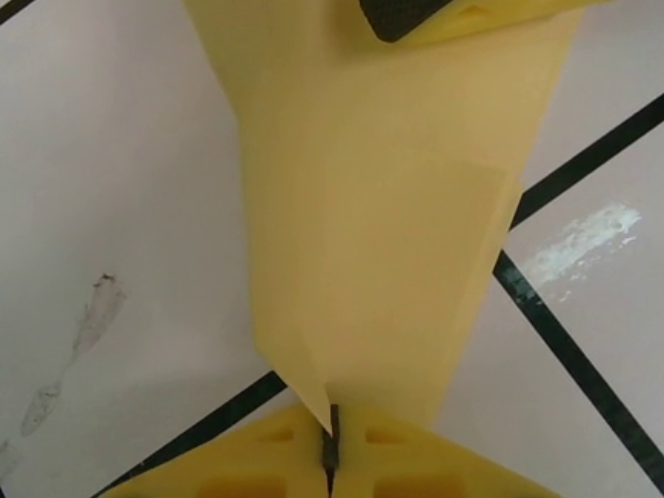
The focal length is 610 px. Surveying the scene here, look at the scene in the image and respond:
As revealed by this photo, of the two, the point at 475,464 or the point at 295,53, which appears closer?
the point at 475,464

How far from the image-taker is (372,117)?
11.2cm

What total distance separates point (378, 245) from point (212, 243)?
3.1 cm

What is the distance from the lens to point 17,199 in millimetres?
122

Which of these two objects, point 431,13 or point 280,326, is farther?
point 280,326

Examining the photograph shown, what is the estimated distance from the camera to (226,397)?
0.109 m

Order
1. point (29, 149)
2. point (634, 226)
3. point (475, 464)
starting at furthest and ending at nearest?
point (29, 149)
point (634, 226)
point (475, 464)

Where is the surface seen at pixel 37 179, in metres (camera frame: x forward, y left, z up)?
(0.122, 0.060, 0.014)

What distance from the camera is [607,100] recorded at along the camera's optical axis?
0.107 meters

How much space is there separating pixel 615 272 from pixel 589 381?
0.019m

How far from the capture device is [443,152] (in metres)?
0.109

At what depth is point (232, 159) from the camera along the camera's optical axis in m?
0.116

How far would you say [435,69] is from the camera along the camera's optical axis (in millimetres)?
111

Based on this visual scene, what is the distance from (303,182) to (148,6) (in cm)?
5.2

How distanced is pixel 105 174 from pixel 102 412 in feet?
0.150

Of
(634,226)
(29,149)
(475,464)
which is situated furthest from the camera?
(29,149)

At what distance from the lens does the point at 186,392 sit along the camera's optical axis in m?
0.110

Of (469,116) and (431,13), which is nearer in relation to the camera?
(431,13)

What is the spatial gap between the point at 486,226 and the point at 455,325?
1.8cm

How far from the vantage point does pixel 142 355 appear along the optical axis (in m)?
0.113

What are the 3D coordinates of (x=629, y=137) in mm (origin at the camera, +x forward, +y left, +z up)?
(105, -52, 19)

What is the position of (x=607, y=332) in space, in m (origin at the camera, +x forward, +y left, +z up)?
(0.101, -0.045, -0.014)

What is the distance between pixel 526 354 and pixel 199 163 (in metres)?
0.069
